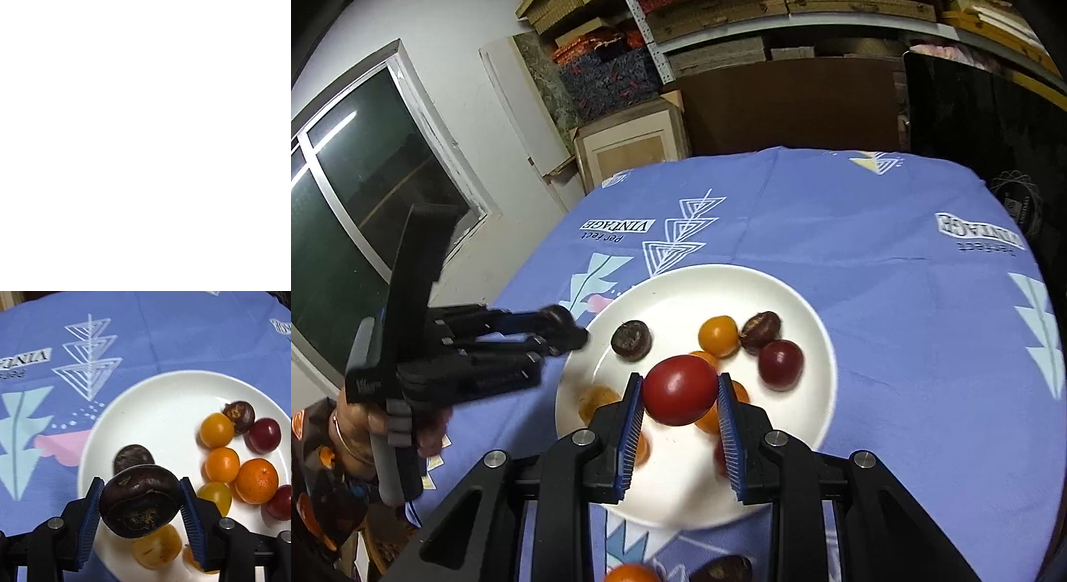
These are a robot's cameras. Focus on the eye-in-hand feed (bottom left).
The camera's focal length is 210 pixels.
The camera sees the spot at pixel <264, 375> at a depth of eleven inches.
In camera coordinates, the white plate @ <159, 396> has a depth of ten inches.
The range from the camera to the spot at pixel <219, 370> is twelve inches.
